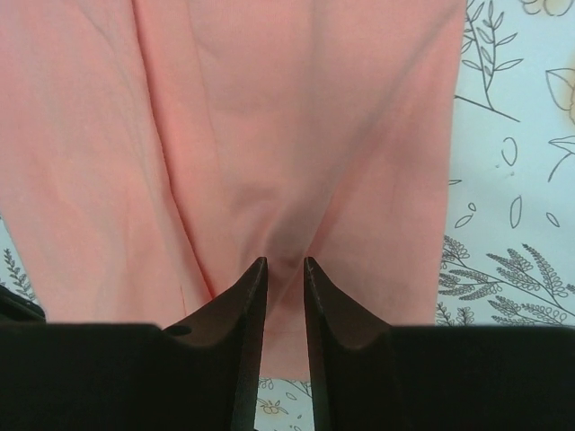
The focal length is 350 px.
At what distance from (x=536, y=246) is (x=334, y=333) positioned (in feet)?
0.37

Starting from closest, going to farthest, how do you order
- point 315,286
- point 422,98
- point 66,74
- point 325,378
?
point 325,378 < point 315,286 < point 422,98 < point 66,74

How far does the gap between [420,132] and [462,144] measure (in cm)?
1.6

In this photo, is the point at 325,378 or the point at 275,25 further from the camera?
the point at 275,25

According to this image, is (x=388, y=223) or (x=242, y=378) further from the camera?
(x=388, y=223)

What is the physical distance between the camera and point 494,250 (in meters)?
0.14

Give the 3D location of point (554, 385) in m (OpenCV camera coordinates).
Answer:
(0.023, 0.015, 0.030)

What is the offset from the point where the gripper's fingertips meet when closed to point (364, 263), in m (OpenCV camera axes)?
(0.035, 0.000, 0.005)

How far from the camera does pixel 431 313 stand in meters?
0.16

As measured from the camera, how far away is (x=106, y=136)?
0.523 ft

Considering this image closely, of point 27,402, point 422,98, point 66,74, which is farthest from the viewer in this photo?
point 66,74

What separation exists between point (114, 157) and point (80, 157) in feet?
0.06

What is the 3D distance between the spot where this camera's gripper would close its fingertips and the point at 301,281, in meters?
0.02

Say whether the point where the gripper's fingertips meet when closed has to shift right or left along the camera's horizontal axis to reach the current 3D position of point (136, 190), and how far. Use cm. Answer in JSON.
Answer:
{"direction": "left", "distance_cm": 6.9}

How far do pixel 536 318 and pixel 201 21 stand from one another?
0.605 feet

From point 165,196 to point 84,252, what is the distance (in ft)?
0.20

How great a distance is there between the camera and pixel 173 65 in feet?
0.47

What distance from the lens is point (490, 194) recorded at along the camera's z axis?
136 millimetres

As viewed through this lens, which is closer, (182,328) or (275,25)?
(182,328)

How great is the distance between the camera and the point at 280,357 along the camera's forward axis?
0.18 meters

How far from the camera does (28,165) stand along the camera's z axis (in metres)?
0.17

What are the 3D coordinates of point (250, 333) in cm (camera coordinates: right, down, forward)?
(-1.0, 3.0, 9.3)

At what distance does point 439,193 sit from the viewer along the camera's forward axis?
139 millimetres

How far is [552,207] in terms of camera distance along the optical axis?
0.432 feet

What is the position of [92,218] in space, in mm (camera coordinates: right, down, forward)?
(-97, 0, 173)

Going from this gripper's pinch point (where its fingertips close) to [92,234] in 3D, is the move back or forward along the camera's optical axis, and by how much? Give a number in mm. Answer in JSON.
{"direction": "forward", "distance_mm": 26}

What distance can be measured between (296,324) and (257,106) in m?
0.10
